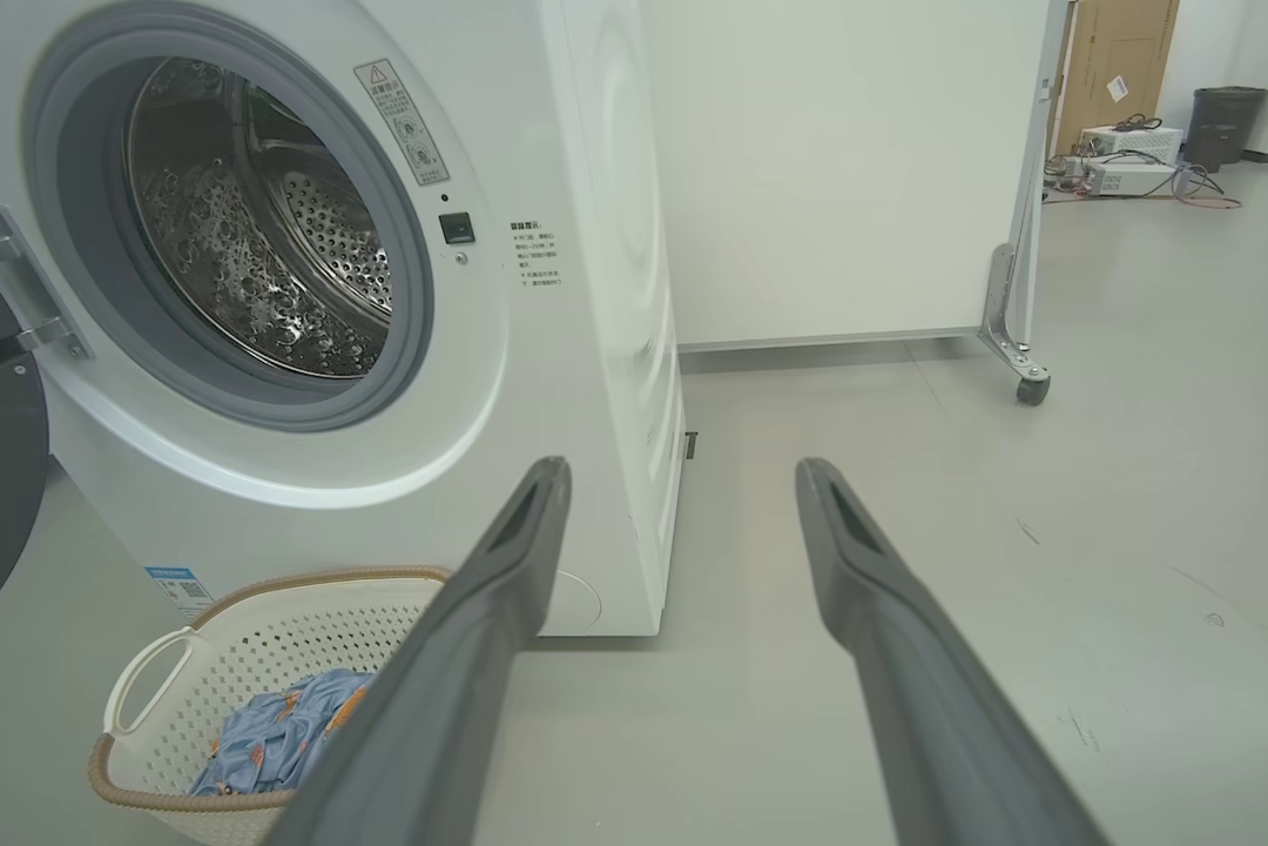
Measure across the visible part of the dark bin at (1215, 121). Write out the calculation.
True size ≈ 24.1 cm
Opposite edges: (1191, 111), (1248, 136)
Size in pixels = √((1248 − 1191)² + (136 − 111)²) = 62 px
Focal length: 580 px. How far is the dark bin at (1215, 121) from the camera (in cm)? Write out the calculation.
Distance = focal length × true size ÷ size in pixels = 580 × 24.1 ÷ 62 = 225.5 cm
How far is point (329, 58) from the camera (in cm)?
36.8
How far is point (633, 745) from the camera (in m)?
0.56
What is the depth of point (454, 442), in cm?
52.0
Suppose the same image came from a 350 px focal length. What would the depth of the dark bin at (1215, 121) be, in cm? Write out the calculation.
Distance = focal length × true size ÷ size in pixels = 350 × 24.1 ÷ 62 = 136.0 cm
